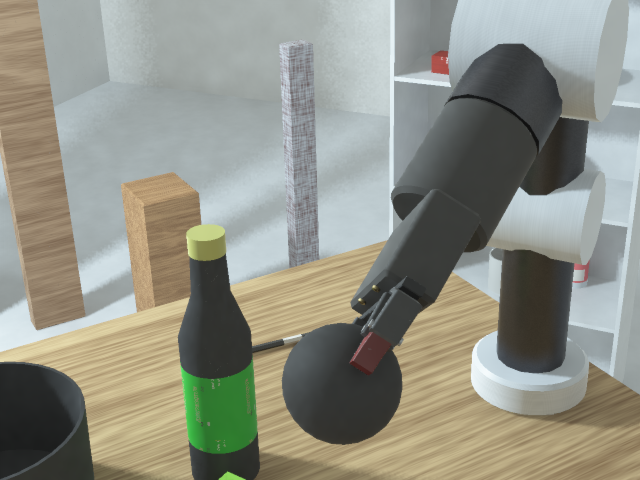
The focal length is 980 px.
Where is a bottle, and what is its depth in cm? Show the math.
Pixel: (217, 366)
Edges: (180, 355), (251, 350)
Size in the image = √((251 - 180)² + (355 - 350)²) = 71 px
Real size ≈ 5.7 cm
Depth = focal length · real size / size in the image = 980 · 5.7 / 71 = 78.7 cm
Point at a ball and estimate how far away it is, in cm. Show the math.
Pixel: (339, 386)
Edges: (293, 347), (387, 422)
Size in the image = √((387 - 293)² + (422 - 347)²) = 120 px
Real size ≈ 6.4 cm
Depth = focal length · real size / size in the image = 980 · 6.4 / 120 = 52.3 cm
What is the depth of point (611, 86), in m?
0.623
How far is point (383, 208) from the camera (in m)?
3.344
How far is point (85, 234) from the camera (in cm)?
322.0
